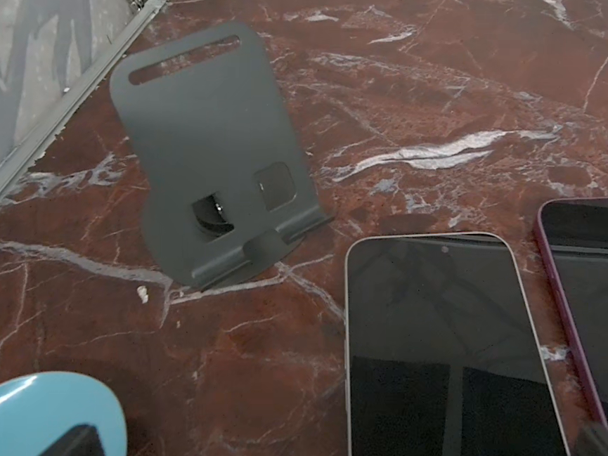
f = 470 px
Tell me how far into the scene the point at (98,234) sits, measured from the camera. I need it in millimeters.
240
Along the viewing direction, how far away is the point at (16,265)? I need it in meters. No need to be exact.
0.23
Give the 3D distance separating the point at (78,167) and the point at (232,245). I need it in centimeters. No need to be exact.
13
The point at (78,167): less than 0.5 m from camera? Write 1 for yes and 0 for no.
1
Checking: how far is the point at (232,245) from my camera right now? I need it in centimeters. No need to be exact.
19
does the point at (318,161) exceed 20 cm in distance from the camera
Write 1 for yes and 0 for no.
1
